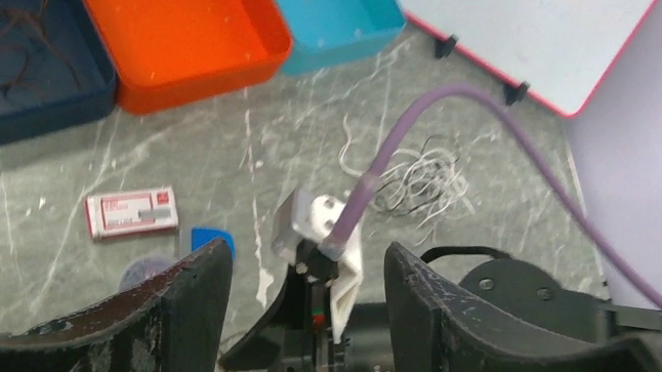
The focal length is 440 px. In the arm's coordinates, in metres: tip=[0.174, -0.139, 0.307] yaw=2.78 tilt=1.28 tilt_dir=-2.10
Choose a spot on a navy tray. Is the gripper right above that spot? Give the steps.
Navy tray: pixel (4, 71)
Spot straight below the gripper: (147, 314)
Offset right in the picture ≈ -0.151 m
Offset up in the picture ≈ 0.197 m
Picture right, in the arm's axes = (cos(yaw), sin(yaw)) = (cos(2.78), sin(2.78)) = (-0.935, 0.354)
Picture up, in the arm's axes = (-sin(yaw), cos(yaw)) = (-0.354, -0.935)
Move = offset right × picture right + offset up × picture up = -0.151 × (-0.935, 0.354) + 0.197 × (-0.354, -0.935) = (0.071, -0.238) m
Goal = tip + move = (0.174, -0.139) + (0.071, -0.238) = (0.245, -0.377) m
Distance to move = √(0.071² + (-0.238)²) = 0.248 m
Lined up (within 0.02 m)? 0.248 ≥ 0.02, so no
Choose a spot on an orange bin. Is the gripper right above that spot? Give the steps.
Orange bin: pixel (185, 14)
Spot straight below the gripper: (147, 314)
Offset right in the picture ≈ -0.009 m (measured parallel to the ground, though from here the point appears right of the landing spot)
Offset up in the picture ≈ 0.321 m
Picture right, in the arm's axes = (cos(yaw), sin(yaw)) = (cos(2.78), sin(2.78)) = (-0.935, 0.354)
Picture up, in the arm's axes = (-sin(yaw), cos(yaw)) = (-0.354, -0.935)
Move = offset right × picture right + offset up × picture up = -0.009 × (-0.935, 0.354) + 0.321 × (-0.354, -0.935) = (-0.105, -0.303) m
Goal = tip + move = (0.174, -0.139) + (-0.105, -0.303) = (0.069, -0.442) m
Distance to move = √((-0.105)² + (-0.303)²) = 0.321 m
Lined up (within 0.02 m)? 0.321 ≥ 0.02, so no
